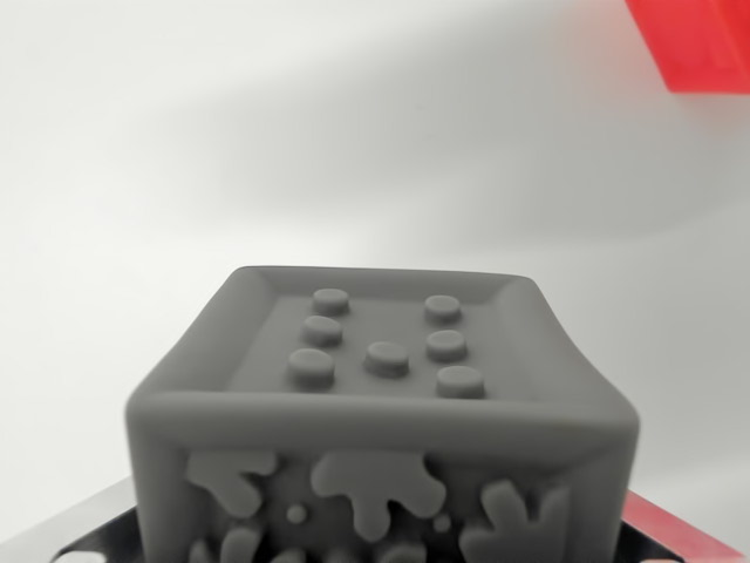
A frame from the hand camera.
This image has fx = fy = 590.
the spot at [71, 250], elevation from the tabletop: 0 mm.
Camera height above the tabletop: 225 mm.
